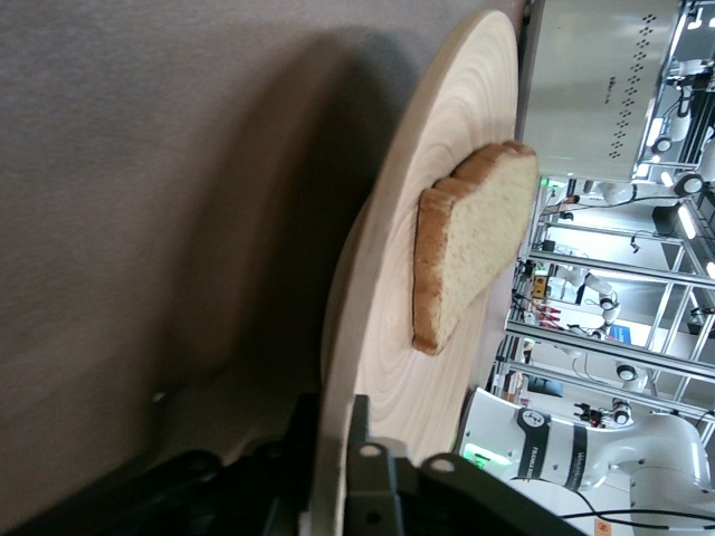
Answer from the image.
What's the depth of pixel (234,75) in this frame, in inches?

Roughly 5 inches.

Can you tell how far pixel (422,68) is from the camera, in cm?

Roughly 25 centimeters.

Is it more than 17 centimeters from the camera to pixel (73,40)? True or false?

False.

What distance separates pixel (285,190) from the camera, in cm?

Roughly 15 centimeters.

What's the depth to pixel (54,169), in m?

Roughly 0.08 meters.

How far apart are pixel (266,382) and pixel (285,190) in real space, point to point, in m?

Roughly 0.07 meters.

